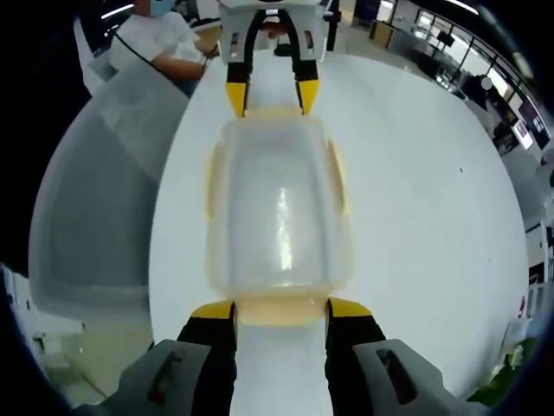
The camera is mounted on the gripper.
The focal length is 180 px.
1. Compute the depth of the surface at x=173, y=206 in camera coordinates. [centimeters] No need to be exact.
Approx. 22 centimeters.
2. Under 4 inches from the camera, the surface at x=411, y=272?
No.
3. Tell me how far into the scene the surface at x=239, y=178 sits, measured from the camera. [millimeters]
Approx. 210 millimeters.
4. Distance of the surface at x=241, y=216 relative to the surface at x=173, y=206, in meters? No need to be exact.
Approx. 0.11 meters.
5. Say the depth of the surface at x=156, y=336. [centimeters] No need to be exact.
Approx. 16 centimeters.
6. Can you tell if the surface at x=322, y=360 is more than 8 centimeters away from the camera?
Yes.
